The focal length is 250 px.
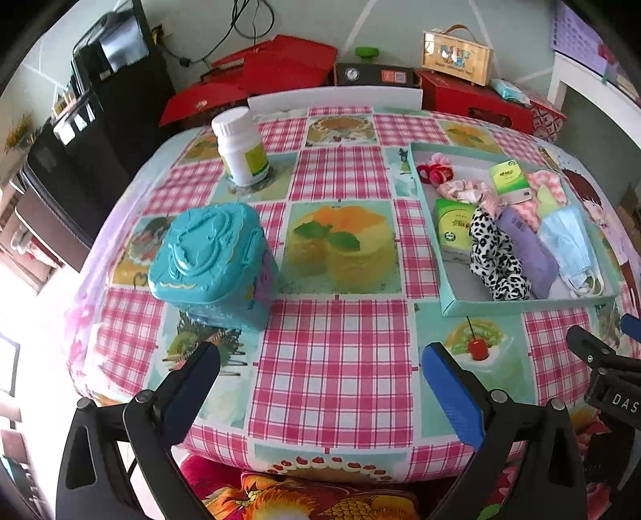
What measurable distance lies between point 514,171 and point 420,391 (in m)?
0.29

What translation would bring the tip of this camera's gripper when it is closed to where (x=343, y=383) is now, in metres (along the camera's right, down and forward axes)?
(0.019, 0.047, 0.041)

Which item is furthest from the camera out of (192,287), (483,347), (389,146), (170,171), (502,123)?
(502,123)

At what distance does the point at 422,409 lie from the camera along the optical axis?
5.93 inches

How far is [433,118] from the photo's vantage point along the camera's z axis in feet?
1.21

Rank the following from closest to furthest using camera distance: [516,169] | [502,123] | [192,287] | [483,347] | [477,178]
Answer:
[192,287] < [483,347] < [516,169] < [477,178] < [502,123]

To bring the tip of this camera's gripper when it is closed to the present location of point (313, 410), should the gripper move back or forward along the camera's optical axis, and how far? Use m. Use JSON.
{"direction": "forward", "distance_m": 0.031}

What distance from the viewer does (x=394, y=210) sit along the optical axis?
254 mm

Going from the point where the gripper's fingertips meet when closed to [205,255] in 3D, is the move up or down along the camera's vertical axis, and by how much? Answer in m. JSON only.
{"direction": "up", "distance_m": 0.047}

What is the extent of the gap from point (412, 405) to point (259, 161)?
312 mm

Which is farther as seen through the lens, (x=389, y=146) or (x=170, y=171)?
(x=170, y=171)

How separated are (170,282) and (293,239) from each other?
13.9 cm

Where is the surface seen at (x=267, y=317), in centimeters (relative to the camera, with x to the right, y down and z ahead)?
(-4.4, 3.5, 20.0)

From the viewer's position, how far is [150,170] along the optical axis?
389 millimetres

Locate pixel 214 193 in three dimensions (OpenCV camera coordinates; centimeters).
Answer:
(-14.8, -11.7, 31.3)

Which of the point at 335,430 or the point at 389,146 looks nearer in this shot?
the point at 335,430

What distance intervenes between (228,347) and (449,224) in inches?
9.01

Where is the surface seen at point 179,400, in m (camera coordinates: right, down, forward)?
(-0.048, 0.043, 0.066)

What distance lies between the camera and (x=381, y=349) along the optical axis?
0.601 feet

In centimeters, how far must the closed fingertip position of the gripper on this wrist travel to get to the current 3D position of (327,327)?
7.0

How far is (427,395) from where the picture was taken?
15.6 cm

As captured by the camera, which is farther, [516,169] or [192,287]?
[516,169]

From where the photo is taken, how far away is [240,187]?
0.31 m

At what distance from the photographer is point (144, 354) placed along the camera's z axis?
0.20m

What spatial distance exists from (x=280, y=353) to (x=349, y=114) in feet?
1.39

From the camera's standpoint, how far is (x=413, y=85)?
402 mm

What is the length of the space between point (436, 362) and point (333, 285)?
0.14 metres
